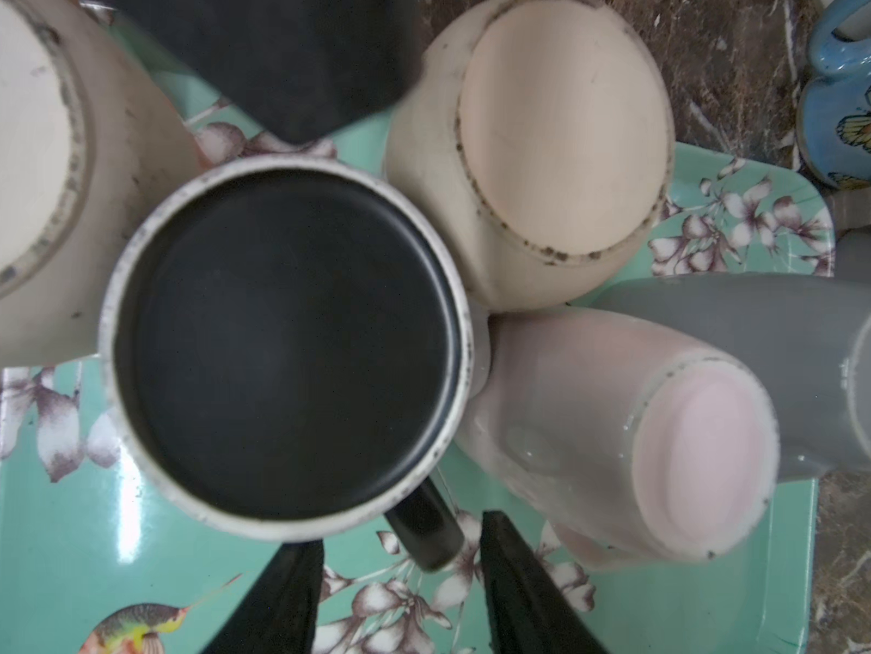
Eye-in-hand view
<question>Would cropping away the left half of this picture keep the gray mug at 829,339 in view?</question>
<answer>Yes.</answer>
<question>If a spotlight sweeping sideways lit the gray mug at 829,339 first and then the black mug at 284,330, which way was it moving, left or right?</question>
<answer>Left.</answer>
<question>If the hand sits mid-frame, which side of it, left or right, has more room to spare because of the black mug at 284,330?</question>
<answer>Right.</answer>
